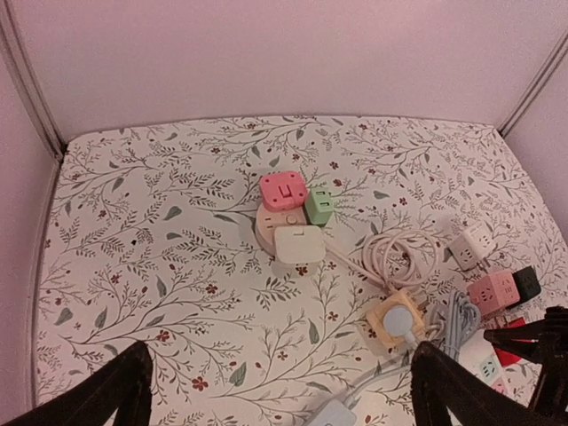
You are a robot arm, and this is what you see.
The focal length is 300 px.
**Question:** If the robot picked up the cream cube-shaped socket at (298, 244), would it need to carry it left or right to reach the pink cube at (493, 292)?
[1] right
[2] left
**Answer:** [1] right

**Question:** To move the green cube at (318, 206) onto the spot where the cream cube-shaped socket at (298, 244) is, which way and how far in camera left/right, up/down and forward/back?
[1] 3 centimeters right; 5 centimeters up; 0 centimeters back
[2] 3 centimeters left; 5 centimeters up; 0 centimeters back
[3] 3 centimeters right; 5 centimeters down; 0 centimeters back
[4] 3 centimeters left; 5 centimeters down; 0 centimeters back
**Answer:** [4] 3 centimeters left; 5 centimeters down; 0 centimeters back

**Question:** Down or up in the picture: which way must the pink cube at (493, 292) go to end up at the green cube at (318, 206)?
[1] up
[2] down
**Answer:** [1] up

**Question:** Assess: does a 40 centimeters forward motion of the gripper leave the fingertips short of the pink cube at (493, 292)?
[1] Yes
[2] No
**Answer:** [2] No

